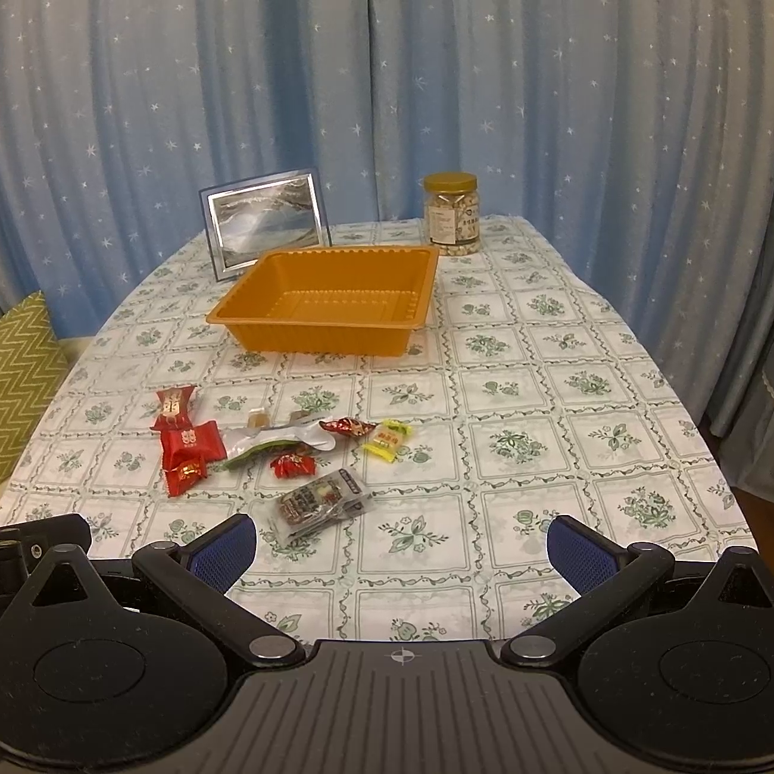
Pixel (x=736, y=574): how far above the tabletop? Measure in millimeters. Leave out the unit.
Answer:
228
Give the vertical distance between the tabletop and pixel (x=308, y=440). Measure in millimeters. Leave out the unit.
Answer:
17
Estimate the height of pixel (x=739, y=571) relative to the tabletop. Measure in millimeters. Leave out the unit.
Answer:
229
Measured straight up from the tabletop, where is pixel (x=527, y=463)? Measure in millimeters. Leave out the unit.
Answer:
0
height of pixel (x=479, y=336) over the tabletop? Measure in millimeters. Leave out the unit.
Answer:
0
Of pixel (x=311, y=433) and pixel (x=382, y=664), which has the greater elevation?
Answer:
pixel (x=382, y=664)
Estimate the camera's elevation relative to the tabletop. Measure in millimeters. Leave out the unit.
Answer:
300
